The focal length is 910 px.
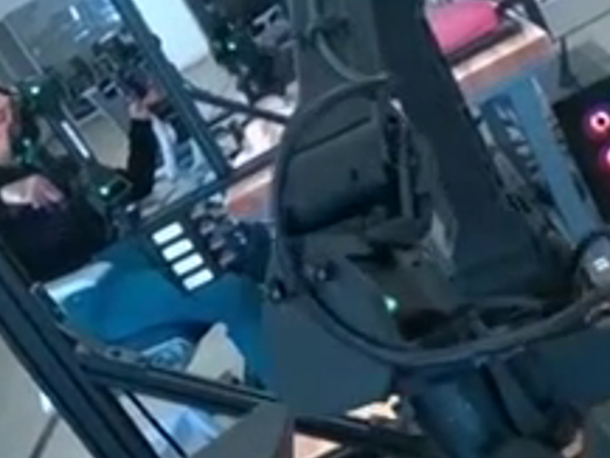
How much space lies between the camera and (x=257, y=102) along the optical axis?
2492mm

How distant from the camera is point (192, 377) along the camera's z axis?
753mm

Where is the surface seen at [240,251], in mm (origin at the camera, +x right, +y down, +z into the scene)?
(-148, 56, 2188)

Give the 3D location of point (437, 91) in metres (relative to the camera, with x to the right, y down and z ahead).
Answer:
(0.096, -0.097, 0.655)

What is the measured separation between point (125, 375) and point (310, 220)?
0.34 meters

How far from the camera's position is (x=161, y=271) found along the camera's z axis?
7.421 ft

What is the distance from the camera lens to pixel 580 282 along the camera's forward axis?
65.7cm

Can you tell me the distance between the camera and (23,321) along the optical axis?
725mm

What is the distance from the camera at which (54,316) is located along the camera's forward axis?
2.409ft

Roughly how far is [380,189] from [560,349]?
11.6cm

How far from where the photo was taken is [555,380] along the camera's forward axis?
429 millimetres

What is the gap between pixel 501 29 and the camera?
2.10 metres

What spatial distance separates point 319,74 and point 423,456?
382 mm

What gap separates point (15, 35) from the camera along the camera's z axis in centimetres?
484.3

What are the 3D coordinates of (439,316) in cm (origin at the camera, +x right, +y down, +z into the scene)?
(6.3, 4.0, 41.6)
